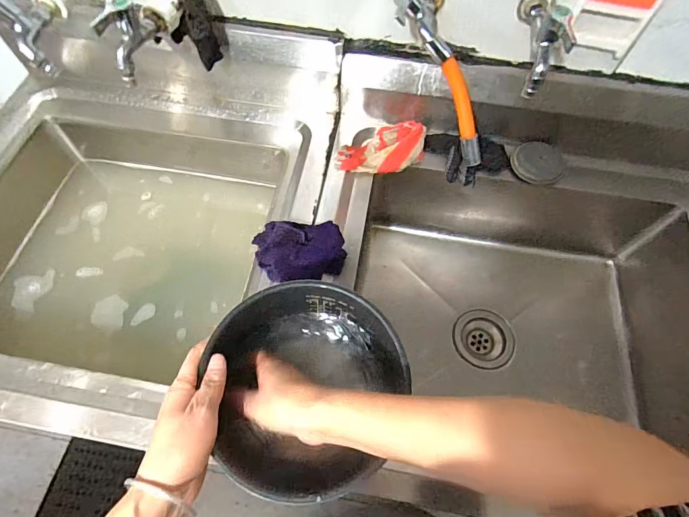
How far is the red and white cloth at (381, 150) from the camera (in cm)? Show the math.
Endpoints: (336, 161), (424, 140)
Actual span ~ 15.0 cm
Span in the image = sqrt((424 - 336)**2 + (161 - 140)**2) = 90 px
Focal length ~ 390 px
Distance from the camera = focal length * actual span / span in the image = 390 * 15.0 / 90 = 65.0 cm
